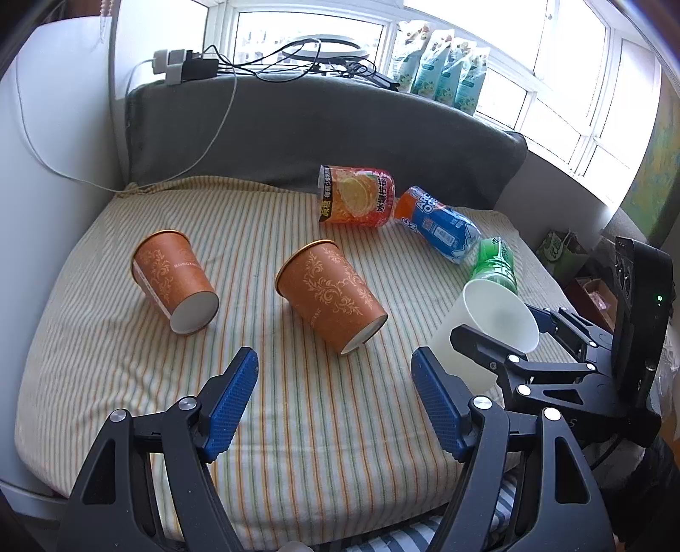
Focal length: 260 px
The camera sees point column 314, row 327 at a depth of 21.1 centimeters.
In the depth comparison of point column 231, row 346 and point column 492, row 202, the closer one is point column 231, row 346.
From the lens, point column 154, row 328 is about 20.2 centimeters away.
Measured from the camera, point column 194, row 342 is 20.3 centimeters away.
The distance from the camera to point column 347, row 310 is 19.5 centimeters.
